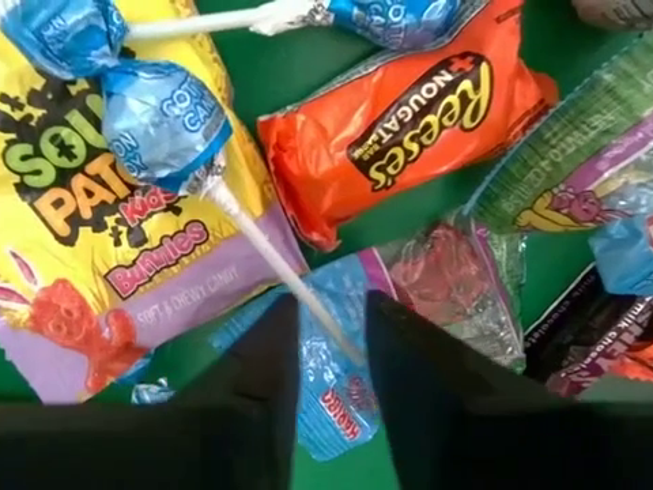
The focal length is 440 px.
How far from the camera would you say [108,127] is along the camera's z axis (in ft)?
0.248

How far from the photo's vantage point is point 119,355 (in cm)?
9.7

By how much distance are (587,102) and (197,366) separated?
0.117 m

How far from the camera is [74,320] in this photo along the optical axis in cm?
9.4

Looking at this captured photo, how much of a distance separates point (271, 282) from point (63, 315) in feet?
0.156

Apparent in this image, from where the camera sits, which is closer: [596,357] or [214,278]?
[214,278]

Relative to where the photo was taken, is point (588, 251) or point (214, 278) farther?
point (588, 251)

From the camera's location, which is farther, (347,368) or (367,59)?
(347,368)

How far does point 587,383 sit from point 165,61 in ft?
0.504

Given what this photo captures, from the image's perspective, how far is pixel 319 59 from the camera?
0.331ft

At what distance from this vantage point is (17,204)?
88 mm

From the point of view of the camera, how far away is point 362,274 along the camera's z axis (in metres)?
0.119

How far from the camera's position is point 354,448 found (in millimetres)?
159

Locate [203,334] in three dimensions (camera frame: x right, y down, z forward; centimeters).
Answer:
(-3.5, 2.5, 12.3)

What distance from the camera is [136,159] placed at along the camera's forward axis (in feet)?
0.251

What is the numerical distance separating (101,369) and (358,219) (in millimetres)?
74

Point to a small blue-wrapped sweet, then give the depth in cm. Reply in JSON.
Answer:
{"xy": [338, 407], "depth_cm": 13.5}

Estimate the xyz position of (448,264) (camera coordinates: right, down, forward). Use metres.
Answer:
(0.033, 0.005, 0.126)
